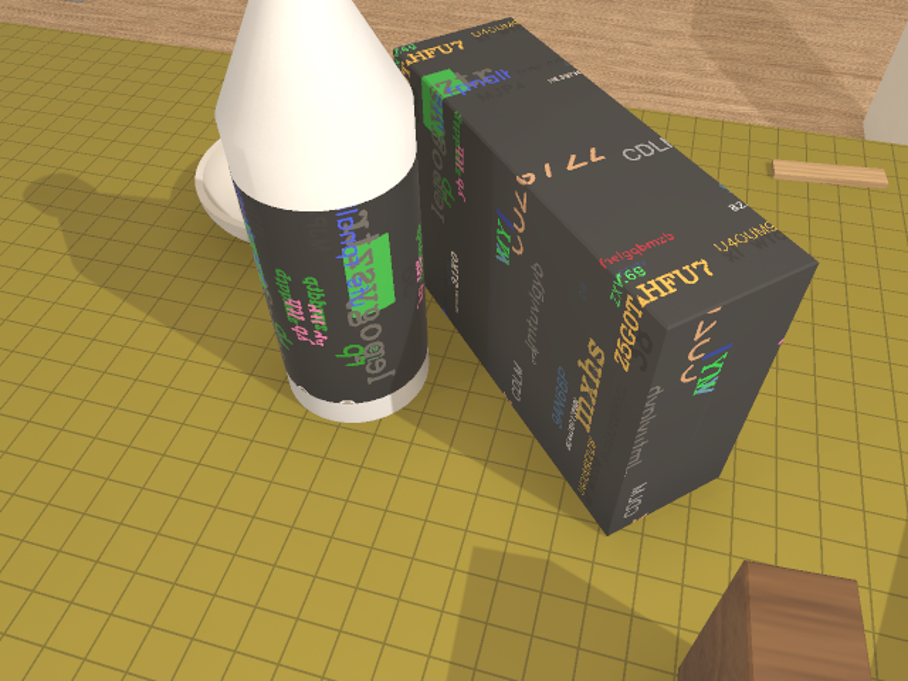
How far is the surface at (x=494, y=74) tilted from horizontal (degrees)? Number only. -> 0
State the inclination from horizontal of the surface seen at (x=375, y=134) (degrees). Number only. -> 63
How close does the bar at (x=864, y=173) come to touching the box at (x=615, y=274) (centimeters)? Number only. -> 17
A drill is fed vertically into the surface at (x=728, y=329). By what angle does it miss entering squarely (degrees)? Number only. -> 90
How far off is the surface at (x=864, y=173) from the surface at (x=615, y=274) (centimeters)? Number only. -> 32
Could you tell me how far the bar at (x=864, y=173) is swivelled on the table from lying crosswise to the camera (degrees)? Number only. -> 10
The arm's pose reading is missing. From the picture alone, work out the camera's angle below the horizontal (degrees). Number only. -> 49
